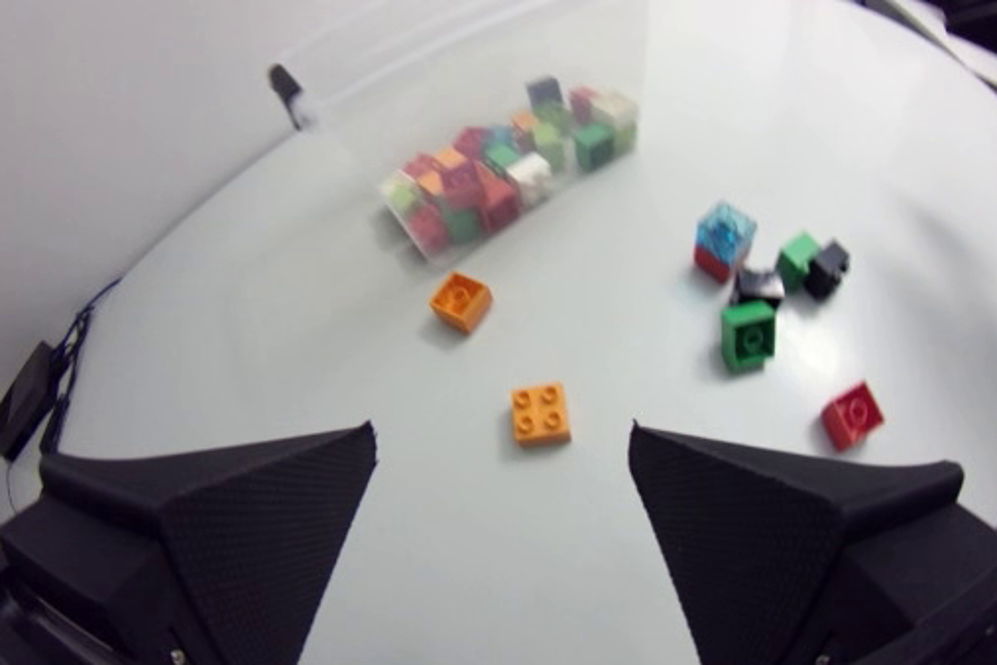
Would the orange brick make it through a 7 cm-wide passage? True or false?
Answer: True
